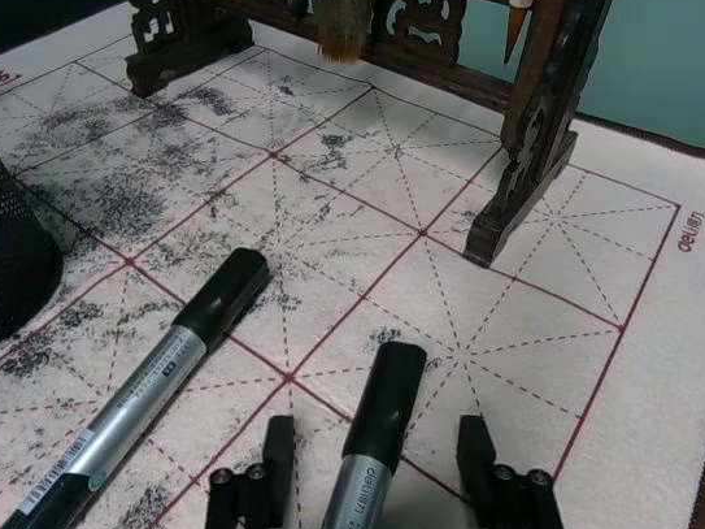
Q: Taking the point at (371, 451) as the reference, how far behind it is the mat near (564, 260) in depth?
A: Roughly 3.1 in.
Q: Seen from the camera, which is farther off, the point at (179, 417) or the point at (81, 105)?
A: The point at (81, 105).
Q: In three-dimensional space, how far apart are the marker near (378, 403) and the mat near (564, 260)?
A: Roughly 4.9 in.
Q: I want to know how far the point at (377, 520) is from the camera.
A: Roughly 6.2 in.
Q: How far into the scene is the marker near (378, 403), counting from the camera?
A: Roughly 6.9 in.
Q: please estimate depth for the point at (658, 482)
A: Roughly 6.8 in.
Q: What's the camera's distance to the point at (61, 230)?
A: Roughly 10.0 in.
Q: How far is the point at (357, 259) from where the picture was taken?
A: Roughly 9.5 in.
